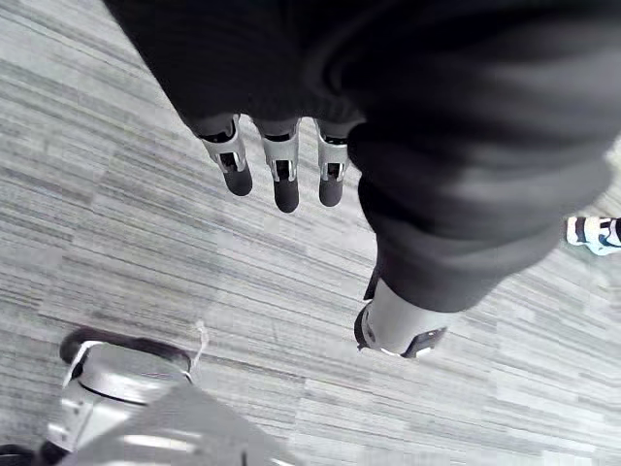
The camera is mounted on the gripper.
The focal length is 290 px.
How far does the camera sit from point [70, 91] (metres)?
~0.533 metres

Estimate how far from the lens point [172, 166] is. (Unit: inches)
~22.9 inches

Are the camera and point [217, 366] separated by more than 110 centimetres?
no

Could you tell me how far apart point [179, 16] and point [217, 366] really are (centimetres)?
~60.8 centimetres

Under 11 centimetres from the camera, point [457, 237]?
yes

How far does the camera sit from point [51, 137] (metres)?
~0.519 metres

